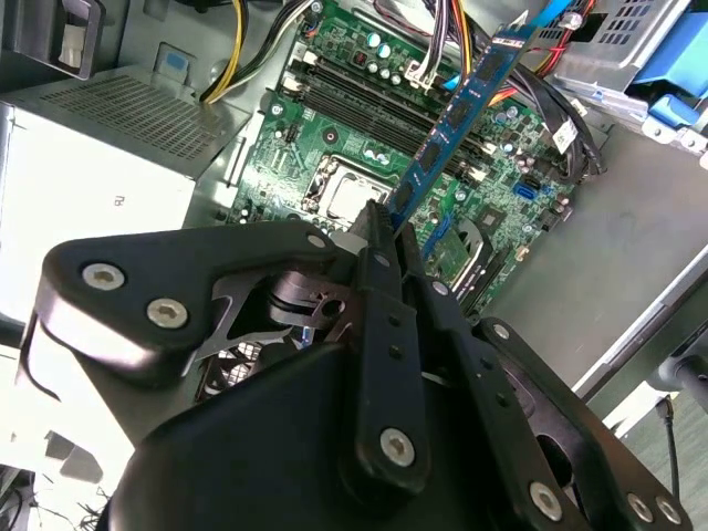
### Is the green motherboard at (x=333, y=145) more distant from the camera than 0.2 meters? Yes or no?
yes

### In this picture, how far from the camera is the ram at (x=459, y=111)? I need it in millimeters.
Roughly 160 millimeters from the viewpoint.

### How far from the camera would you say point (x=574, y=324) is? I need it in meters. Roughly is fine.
Point (x=574, y=324) sits about 0.30 meters away.

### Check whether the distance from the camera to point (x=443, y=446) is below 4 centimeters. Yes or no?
no

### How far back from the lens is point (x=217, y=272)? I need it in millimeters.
The camera is 89 millimeters from point (x=217, y=272).

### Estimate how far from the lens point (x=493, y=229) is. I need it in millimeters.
Its depth is about 366 millimeters.

